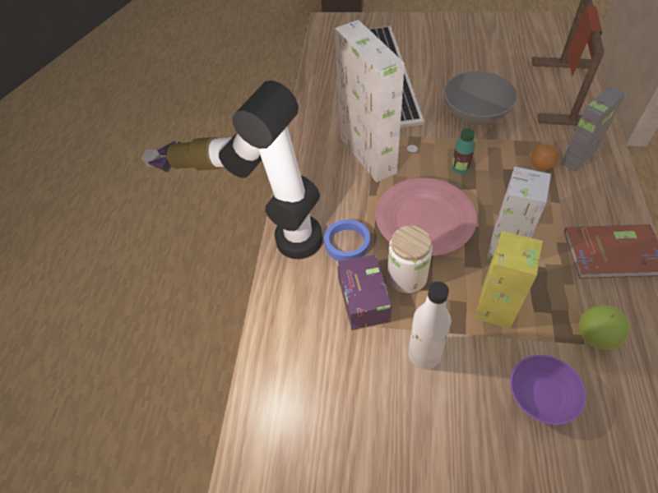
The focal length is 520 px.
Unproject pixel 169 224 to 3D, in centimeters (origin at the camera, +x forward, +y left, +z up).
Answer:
(199.3, 61.0, 8.4)

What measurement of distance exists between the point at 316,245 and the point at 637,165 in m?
1.582

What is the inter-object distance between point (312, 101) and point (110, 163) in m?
1.200

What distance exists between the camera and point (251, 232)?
1.947 m

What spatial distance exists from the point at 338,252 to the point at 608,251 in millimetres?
544

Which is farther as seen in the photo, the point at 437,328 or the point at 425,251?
the point at 425,251

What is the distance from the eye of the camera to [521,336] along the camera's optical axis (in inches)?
38.17

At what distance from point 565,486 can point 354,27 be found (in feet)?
3.011

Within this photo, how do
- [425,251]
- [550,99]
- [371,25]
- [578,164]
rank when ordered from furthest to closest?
[371,25] → [550,99] → [578,164] → [425,251]

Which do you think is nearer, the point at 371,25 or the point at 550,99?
the point at 550,99

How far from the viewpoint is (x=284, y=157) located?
0.900 metres

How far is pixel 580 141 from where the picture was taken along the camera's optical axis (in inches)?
44.88

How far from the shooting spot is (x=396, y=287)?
102.8 centimetres

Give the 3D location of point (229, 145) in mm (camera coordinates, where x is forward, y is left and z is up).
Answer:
(1043, 201, 202)

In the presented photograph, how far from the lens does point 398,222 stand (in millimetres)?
1138

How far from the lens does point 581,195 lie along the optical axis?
1.158m

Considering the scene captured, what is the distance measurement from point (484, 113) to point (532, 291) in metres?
0.523

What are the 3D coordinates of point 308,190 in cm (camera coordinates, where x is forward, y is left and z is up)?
(100.5, 3.9, 10.9)

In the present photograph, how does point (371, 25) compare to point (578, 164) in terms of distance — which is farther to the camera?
point (371, 25)

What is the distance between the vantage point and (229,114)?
2350 millimetres

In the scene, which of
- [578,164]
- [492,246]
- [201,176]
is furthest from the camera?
[201,176]

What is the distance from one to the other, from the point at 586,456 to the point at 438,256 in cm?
44.3

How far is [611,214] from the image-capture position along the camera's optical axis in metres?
1.122
